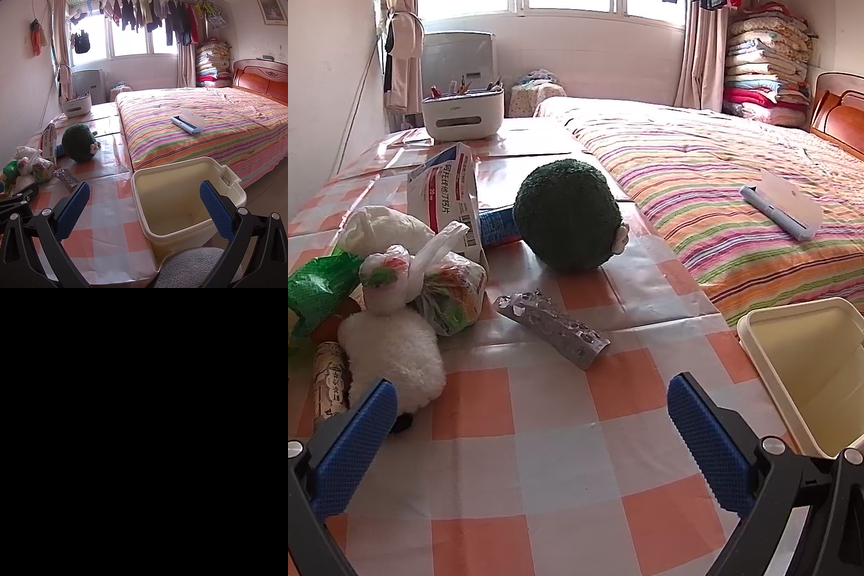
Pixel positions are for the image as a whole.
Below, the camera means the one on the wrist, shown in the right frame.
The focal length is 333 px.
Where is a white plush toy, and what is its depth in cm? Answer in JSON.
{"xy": [394, 359], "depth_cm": 19.3}
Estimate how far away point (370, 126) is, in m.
1.196
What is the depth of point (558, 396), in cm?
22.4
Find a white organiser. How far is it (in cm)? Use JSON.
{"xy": [463, 116], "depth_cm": 70.9}
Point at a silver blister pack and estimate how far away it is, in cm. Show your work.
Location: (552, 328)
Opposite edges: (541, 338), (559, 311)
Span in the image = sqrt((559 - 541)^2 + (338 - 311)^2) = 32 px
Physical span ≈ 2.7 cm
Distance from the camera = focal length * physical span / span in the image = 333 * 2.7 / 32 = 28.1 cm
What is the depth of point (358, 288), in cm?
29.8
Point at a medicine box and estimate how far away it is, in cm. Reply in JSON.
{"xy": [446, 197], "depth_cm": 31.6}
